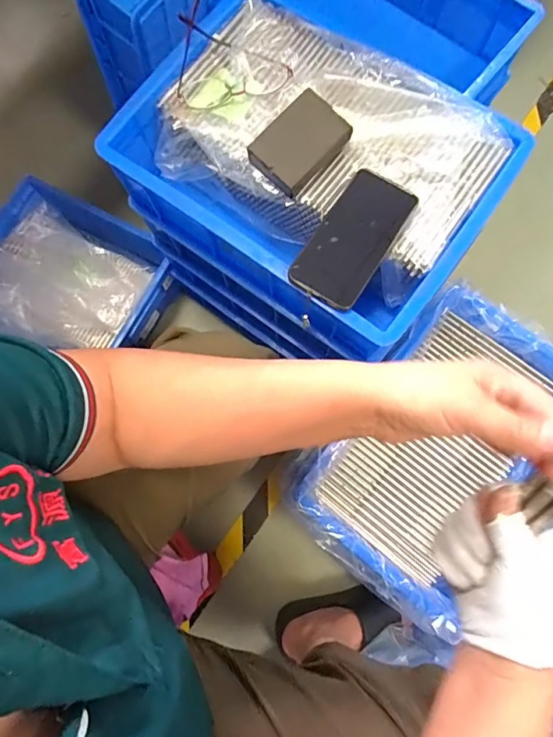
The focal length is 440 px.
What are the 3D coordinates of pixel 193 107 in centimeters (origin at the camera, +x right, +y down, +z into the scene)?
(-9.8, -30.6, 51.2)

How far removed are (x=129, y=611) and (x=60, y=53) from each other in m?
1.287

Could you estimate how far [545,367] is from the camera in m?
0.625

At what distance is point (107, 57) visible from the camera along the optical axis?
66.5 cm

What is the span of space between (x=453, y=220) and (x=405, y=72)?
0.562 feet

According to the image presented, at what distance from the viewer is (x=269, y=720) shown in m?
0.396

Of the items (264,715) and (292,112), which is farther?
(292,112)

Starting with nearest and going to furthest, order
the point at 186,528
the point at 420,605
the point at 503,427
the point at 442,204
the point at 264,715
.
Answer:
the point at 503,427 < the point at 264,715 < the point at 442,204 < the point at 420,605 < the point at 186,528

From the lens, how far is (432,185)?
1.589 feet

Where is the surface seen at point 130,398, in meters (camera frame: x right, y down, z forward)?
(-0.101, 0.021, 0.301)

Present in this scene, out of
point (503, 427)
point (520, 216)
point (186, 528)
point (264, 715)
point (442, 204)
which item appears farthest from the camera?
point (520, 216)

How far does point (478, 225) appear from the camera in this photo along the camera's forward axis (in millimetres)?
467

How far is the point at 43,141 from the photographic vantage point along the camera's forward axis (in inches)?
41.80

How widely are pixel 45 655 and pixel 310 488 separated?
456mm

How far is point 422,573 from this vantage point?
599mm

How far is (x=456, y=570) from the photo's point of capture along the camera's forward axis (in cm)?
32.8

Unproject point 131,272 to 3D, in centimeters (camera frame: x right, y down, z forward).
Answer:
(-26.6, -17.6, 79.9)

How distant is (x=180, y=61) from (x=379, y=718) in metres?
0.713

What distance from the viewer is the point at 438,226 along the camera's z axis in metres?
0.474

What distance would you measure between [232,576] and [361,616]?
0.230 m

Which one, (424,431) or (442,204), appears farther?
(442,204)

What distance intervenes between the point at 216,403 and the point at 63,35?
1209 mm

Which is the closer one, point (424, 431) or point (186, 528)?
point (424, 431)
